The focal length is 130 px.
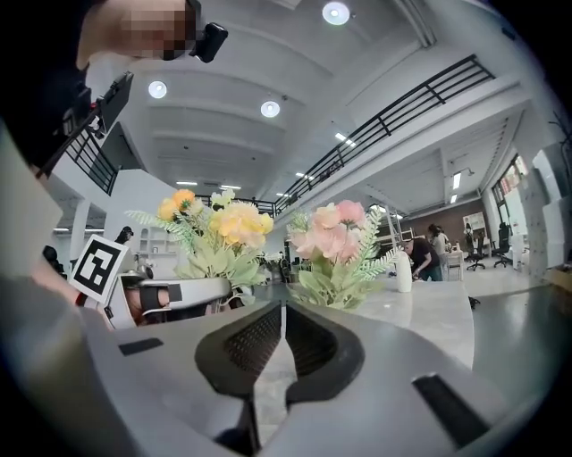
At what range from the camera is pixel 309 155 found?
5.538 meters

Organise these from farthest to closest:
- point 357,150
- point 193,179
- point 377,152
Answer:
point 193,179
point 357,150
point 377,152

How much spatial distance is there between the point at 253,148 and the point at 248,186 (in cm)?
271.0

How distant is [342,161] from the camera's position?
2.913 meters

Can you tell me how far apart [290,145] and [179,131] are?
14.828 ft

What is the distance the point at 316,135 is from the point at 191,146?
17.112 ft

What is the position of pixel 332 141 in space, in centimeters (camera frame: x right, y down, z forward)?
(189.1, -381.9, 481.7)

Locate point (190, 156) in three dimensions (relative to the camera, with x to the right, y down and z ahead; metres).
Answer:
(-4.369, -3.517, 4.932)

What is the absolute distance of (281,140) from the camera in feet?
16.480

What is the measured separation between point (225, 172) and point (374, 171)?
22.018 ft

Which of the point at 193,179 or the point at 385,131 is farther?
the point at 193,179

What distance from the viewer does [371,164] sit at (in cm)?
212.1

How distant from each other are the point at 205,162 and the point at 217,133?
177.0 cm

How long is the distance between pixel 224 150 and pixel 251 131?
59.85 inches

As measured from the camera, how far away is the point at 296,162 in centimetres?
588.1

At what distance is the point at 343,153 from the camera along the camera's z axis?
2.985 meters

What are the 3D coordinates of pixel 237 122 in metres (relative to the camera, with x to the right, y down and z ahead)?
(-1.794, -4.054, 3.966)

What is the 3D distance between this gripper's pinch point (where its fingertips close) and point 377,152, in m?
2.840

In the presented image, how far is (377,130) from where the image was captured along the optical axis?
203.1 cm

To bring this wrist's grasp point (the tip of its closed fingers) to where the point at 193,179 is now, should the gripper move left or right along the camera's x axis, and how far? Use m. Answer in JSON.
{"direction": "left", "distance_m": 5.152}

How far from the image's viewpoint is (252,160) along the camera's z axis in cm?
586.8

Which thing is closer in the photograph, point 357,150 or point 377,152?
point 377,152

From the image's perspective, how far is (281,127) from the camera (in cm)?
439.9

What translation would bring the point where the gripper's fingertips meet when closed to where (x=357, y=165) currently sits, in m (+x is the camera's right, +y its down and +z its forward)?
(1.394, -1.371, 2.176)

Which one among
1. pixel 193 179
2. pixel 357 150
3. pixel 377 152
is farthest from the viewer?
pixel 193 179
